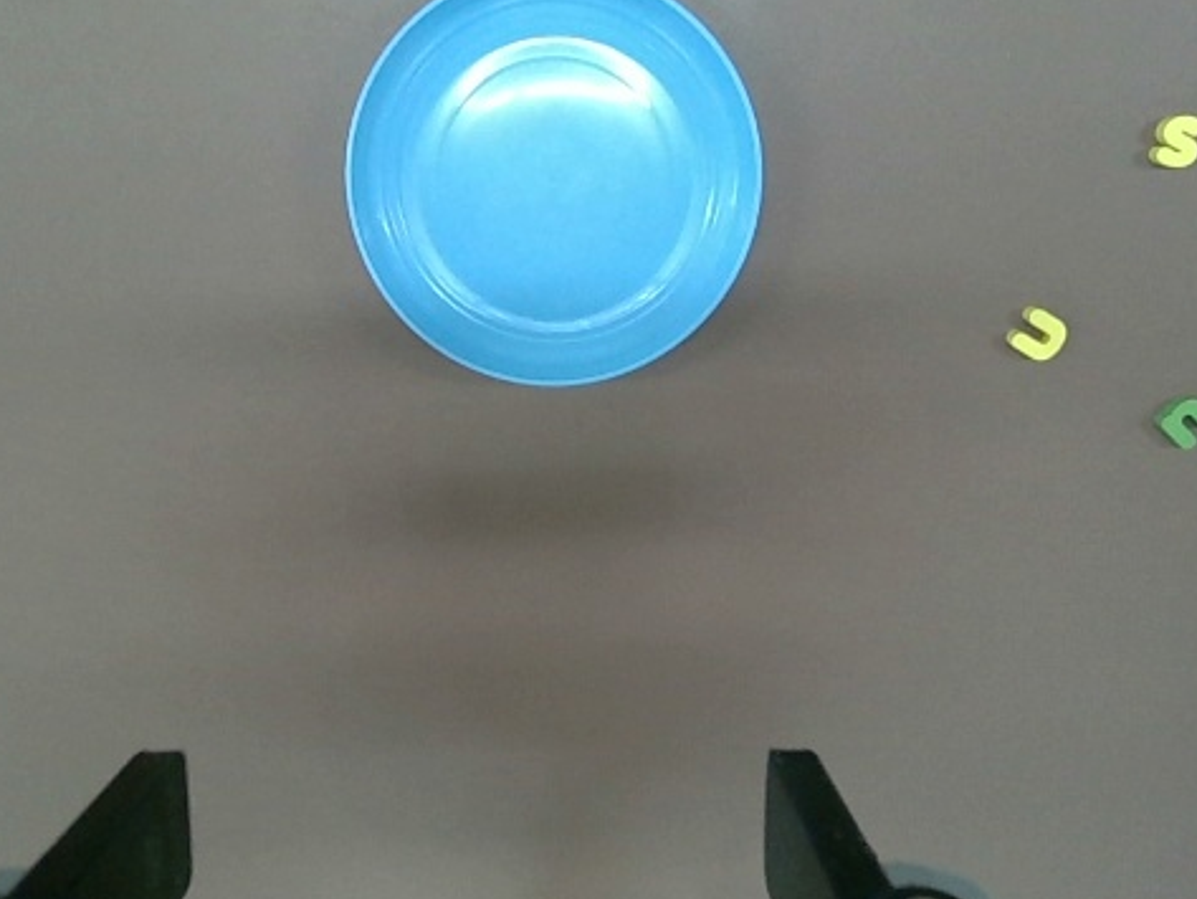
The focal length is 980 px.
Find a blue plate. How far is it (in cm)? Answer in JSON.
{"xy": [552, 138], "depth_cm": 48.1}
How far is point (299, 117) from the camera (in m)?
0.48
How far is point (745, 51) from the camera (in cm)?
47.2
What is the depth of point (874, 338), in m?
0.51
